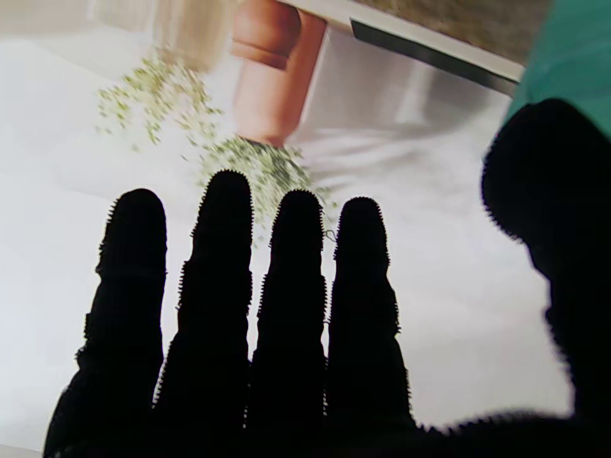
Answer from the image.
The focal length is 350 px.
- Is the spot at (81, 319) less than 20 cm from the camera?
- No.
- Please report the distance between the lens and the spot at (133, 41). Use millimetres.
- ~392 mm.
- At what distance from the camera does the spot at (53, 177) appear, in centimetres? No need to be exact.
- ~41 cm.
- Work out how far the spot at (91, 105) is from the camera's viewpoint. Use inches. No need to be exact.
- ~16 in.
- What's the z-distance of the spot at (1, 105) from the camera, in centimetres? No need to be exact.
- ~39 cm.
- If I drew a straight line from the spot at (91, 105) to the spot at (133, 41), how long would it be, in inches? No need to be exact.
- ~4 in.
